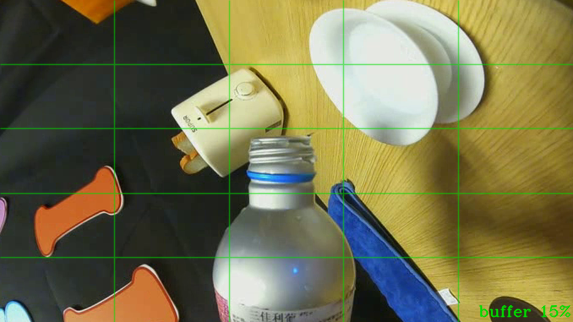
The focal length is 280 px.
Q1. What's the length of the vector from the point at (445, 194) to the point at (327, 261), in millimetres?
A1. 147 mm

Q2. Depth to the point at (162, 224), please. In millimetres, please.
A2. 424 mm

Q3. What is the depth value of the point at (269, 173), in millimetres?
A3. 96 mm

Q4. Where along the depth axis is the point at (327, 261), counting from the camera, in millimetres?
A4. 87 mm

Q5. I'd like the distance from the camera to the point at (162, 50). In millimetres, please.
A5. 633 mm

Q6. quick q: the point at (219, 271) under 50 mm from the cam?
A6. No

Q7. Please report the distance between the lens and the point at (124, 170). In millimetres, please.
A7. 474 mm

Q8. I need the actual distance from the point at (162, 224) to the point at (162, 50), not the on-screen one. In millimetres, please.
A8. 537 mm

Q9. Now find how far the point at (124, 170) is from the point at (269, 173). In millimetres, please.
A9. 492 mm

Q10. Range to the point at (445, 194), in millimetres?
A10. 183 mm

